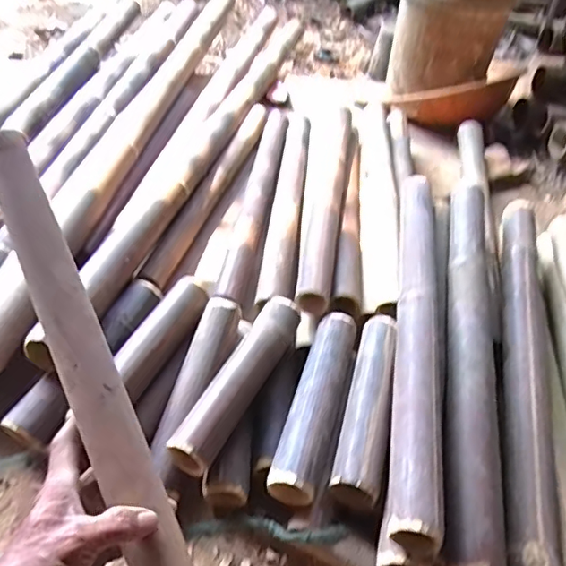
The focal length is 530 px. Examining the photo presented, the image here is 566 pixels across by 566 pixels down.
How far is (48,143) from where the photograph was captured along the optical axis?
1119 millimetres

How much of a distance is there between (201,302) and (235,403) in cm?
18.0

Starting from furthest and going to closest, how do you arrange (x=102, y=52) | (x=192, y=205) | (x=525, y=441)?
(x=102, y=52), (x=192, y=205), (x=525, y=441)

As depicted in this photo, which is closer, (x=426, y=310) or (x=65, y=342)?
(x=65, y=342)

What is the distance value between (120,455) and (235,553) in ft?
0.83

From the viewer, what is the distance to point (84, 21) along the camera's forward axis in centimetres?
166.5

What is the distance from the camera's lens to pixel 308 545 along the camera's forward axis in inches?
23.49

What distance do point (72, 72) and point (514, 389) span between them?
4.251 feet

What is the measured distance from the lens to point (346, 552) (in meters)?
0.59

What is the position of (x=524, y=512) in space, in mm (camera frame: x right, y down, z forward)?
(282, 268, 618)

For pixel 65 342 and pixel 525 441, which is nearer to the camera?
pixel 65 342

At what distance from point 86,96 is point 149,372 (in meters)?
0.84

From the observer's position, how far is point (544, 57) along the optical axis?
133.8 centimetres

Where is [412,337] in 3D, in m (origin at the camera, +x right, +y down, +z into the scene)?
(0.171, 0.072, 0.700)

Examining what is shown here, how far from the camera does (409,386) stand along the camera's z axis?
0.63 metres

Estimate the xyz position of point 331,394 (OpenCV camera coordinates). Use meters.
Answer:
(0.063, 0.145, 0.687)

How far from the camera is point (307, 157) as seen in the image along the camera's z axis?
118.8 cm

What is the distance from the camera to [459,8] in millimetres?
1242

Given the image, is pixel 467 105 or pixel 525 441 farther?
pixel 467 105

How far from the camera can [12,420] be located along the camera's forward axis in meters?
0.65

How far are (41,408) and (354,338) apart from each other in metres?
0.43

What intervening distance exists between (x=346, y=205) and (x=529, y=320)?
0.39 meters

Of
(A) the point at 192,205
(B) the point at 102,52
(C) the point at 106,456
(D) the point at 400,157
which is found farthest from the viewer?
(B) the point at 102,52
